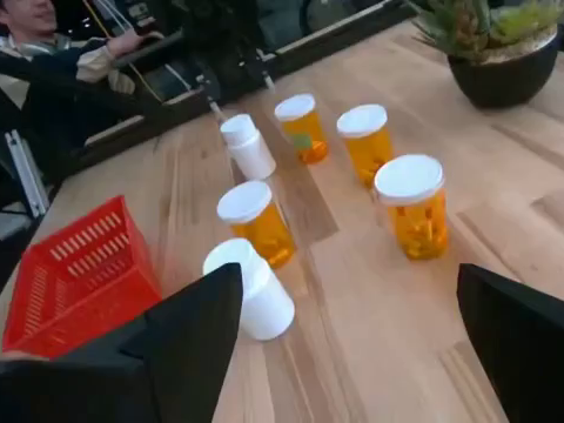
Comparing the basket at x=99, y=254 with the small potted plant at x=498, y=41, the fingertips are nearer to the small potted plant.
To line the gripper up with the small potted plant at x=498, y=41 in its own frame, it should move 15.1 cm to the right and 8.1 cm up.
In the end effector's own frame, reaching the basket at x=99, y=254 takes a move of 24.8 cm to the left, 12.9 cm down and 27.0 cm forward.
